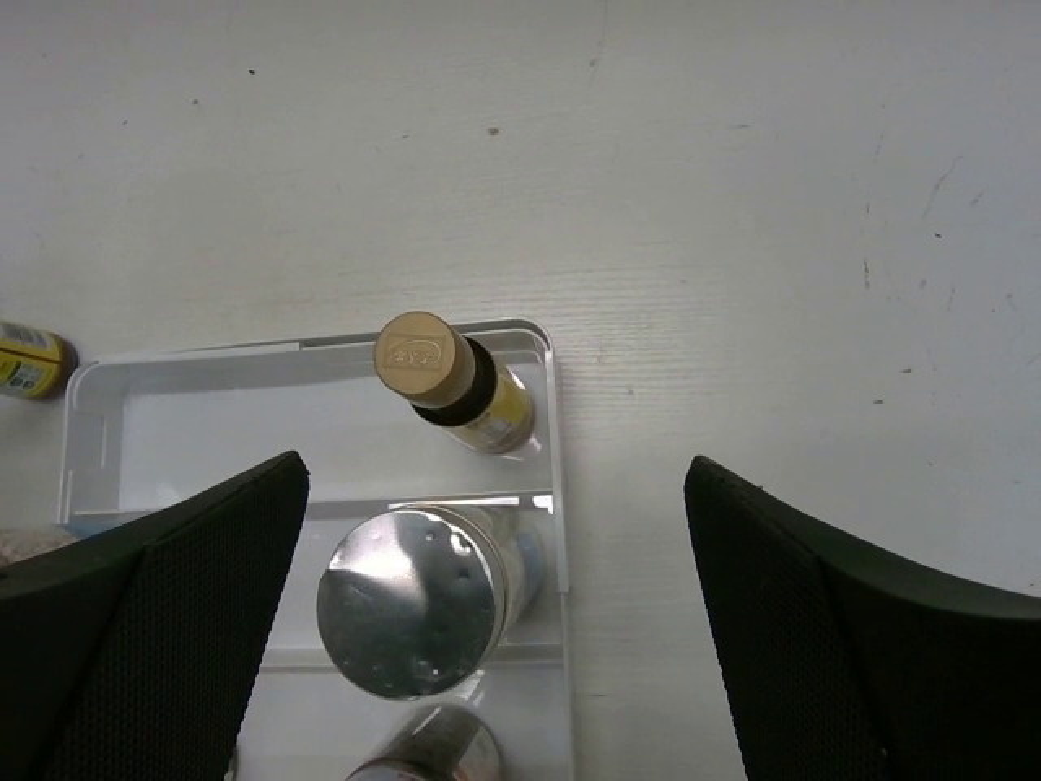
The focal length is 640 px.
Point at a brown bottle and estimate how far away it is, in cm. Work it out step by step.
Location: (38, 358)
Edge pixels: (39, 331), (39, 399)
Span in pixels = 399 − 331 = 68 px
Actual span ≈ 4.2 cm
Distance = focal length × actual span / span in pixels = 640 × 4.2 / 68 = 39.5 cm
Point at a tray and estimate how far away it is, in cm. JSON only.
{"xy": [142, 414], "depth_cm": 38.0}
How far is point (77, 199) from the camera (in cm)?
42.3
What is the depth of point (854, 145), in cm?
35.3
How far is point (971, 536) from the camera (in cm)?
31.1
